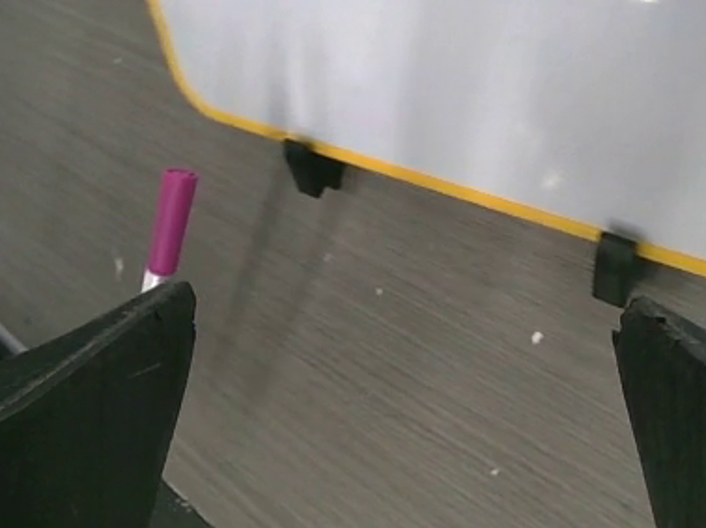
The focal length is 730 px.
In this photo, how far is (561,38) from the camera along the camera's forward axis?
217 millimetres

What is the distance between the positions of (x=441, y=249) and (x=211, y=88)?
13.8cm

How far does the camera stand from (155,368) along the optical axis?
133mm

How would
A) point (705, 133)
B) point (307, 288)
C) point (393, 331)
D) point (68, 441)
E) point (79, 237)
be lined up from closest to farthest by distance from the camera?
point (68, 441)
point (705, 133)
point (393, 331)
point (307, 288)
point (79, 237)

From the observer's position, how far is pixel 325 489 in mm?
371

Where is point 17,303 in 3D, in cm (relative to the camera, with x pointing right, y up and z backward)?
(-23.6, -2.7, -53.9)

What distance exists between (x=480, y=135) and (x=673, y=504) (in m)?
0.17

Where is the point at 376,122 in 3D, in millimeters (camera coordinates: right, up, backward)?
(10, 57, -292)

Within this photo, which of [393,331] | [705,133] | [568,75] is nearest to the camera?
[705,133]

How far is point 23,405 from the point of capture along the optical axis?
9.0 cm

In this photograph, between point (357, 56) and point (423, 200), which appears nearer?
point (357, 56)

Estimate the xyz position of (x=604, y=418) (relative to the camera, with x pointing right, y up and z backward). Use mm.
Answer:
(98, -60, -280)

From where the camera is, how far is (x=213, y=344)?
41.5 cm

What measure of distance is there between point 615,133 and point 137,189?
0.31m

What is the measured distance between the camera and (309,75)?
30.4cm

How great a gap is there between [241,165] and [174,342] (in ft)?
0.86

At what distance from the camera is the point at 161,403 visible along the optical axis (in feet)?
0.45

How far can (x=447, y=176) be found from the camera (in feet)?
0.92

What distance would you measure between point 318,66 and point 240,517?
0.25m

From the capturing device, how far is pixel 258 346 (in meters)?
0.39

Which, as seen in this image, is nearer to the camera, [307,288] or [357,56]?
[357,56]

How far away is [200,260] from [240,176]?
0.06 metres

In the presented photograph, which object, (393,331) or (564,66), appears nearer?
(564,66)
